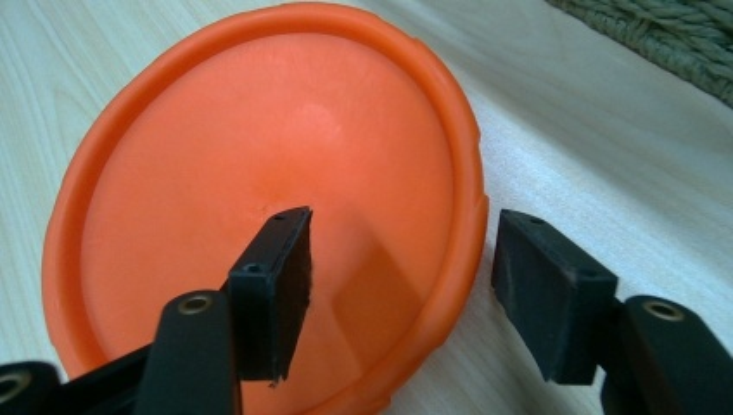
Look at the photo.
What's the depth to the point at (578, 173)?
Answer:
Depth: 12 cm.
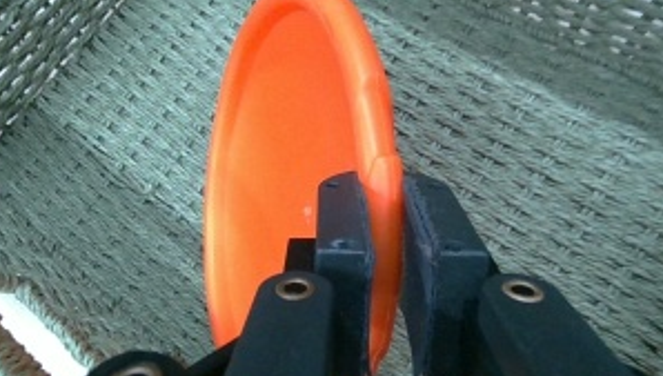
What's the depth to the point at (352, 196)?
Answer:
Depth: 9 cm.
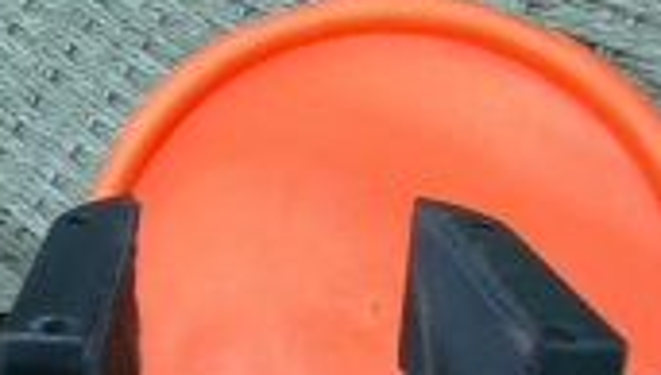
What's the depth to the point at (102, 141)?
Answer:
Depth: 26 cm.
